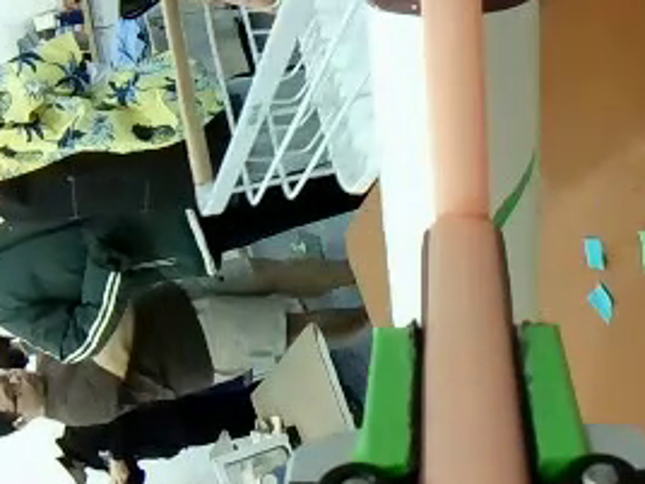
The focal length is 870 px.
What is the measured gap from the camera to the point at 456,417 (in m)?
0.13

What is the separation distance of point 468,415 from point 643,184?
1.534 ft

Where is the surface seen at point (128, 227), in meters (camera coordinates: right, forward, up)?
(-0.537, 2.369, 0.034)

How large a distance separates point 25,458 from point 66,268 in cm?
271.0

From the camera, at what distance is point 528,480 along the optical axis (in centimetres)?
11.7

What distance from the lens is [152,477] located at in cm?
463.6

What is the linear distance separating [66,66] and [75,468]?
2951 mm

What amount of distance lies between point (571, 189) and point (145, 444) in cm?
405.2

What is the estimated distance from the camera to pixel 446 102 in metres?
0.17

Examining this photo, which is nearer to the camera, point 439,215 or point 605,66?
point 439,215

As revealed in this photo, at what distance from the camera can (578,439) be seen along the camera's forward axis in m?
0.12

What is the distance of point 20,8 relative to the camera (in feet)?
15.61

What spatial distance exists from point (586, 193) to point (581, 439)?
1.713ft

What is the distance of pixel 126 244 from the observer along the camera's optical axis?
2.37 m

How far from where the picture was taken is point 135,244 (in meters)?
2.37

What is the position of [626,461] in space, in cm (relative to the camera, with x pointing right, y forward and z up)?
(4.2, 11.7, -3.2)

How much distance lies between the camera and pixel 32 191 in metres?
2.23

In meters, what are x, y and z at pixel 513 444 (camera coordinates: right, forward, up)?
(0.027, 0.121, -0.029)

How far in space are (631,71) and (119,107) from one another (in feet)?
5.25
